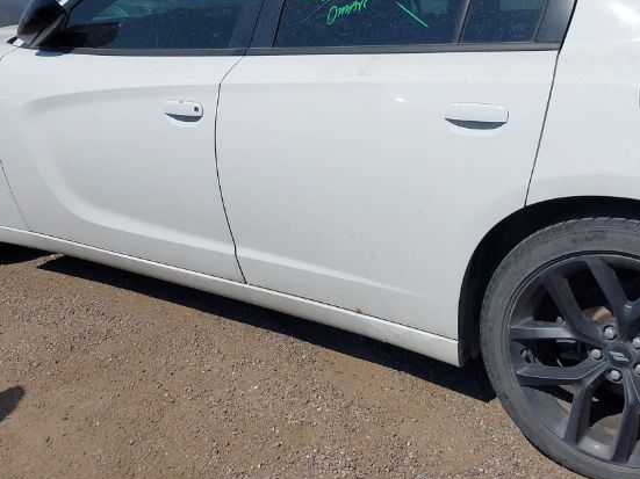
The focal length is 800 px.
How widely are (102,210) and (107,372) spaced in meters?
0.66

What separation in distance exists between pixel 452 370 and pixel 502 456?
0.53 meters

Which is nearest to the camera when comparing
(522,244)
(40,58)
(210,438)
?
(522,244)

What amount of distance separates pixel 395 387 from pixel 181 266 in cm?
96

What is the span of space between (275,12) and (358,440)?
1.49 meters

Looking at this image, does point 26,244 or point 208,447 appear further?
point 26,244

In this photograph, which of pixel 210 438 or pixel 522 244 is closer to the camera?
pixel 522 244

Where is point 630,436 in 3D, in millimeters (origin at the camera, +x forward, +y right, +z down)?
(2295, 891, 566)

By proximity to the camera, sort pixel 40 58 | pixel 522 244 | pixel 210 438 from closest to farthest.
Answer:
1. pixel 522 244
2. pixel 210 438
3. pixel 40 58

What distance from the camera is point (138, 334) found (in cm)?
346

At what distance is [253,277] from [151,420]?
61 cm

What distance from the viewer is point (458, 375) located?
9.95 ft

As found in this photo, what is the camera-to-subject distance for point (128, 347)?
3363 mm

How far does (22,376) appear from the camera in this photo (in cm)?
318

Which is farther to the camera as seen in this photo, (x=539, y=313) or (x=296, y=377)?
(x=296, y=377)

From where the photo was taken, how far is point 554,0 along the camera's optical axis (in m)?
2.24

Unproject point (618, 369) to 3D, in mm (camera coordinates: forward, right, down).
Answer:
(2281, 856, 373)

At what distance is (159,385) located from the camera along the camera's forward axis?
3.07m

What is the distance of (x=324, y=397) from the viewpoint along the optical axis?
116 inches

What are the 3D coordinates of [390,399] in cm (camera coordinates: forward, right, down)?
(291, 26, 57)

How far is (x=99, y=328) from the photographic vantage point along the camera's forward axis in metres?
3.52

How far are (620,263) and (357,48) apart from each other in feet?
3.52

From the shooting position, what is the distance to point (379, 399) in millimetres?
2912
